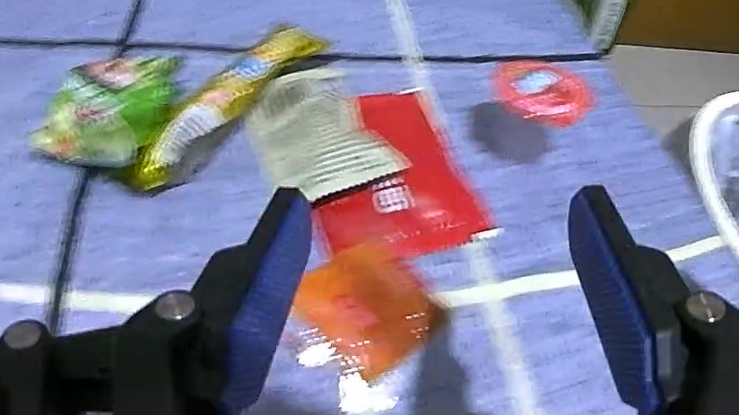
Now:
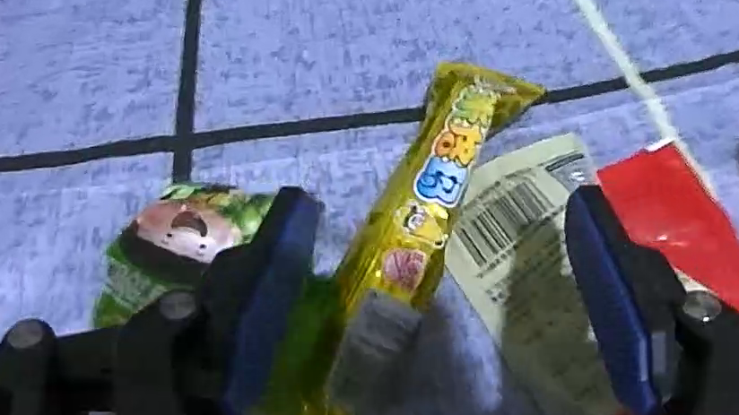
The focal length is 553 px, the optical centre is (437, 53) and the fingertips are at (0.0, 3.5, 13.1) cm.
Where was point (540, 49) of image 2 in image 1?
[353, 33]
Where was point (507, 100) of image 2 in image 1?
[310, 44]
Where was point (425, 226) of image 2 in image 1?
[235, 83]
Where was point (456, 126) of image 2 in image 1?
[269, 45]
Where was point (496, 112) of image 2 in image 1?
[300, 46]
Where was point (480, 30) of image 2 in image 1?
[318, 18]
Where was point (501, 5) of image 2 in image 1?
[340, 7]
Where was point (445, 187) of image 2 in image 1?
[252, 69]
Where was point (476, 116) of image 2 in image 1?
[284, 43]
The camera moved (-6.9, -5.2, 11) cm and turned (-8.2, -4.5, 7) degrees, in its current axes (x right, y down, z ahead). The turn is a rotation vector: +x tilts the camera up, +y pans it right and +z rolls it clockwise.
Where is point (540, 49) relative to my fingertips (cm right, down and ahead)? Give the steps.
In image 1: (353, 33)
Lens distortion: small
With the camera's turn undone = (353, 33) rotated by (8.2, 4.5, -7) degrees = (389, -39)
Parallax in x = 389 − 540 = -151 px
Pixels from centre = 389 − 437 = -48 px
Depth = (focal length × move right − pixels from centre × move ahead) ÷ parallax = (553 × (-6.9) − (-48) × 11) ÷ (-151) = (-3815.7 − (-528)) ÷ (-151) = -3287.7 ÷ (-151) = 21.8 cm
Right of the camera = (x − centre x) × depth ÷ focal length = (540 − 437) × 21.8 ÷ 553 = 4.1 cm
Down from the camera = (y − centre y) × depth ÷ focal length = (49 − 53) × 21.8 ÷ 553 = -0.2 cm
From the fingertips = (right, down, depth) − fingertips = (4.1, -0.2, 21.8) − (0.0, 3.5, 13.1) = (4.1, -3.7, 8.7) cm
Would the fingertips close on that exact spot? no
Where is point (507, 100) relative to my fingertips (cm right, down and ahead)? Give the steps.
In image 1: (310, 44)
Lens distortion: small
With the camera's turn undone = (310, 44) rotated by (8.2, 4.5, -7) degrees = (349, -22)
Parallax in x = 349 − 507 = -158 px
Pixels from centre = 349 − 437 = -88 px
Depth = (focal length × move right − pixels from centre × move ahead) ÷ parallax = (553 × (-6.9) − (-88) × 11) ÷ (-158) = (-3815.7 − (-968)) ÷ (-158) = -2847.7 ÷ (-158) = 18.0 cm
Right of the camera = (x − centre x) × depth ÷ focal length = (507 − 437) × 18.0 ÷ 553 = 2.3 cm
Down from the camera = (y − centre y) × depth ÷ focal length = (100 − 53) × 18.0 ÷ 553 = 1.5 cm
From the fingertips = (right, down, depth) − fingertips = (2.3, 1.5, 18.0) − (0.0, 3.5, 13.1) = (2.3, -2.0, 4.9) cm
Would the fingertips close on that exact spot? no
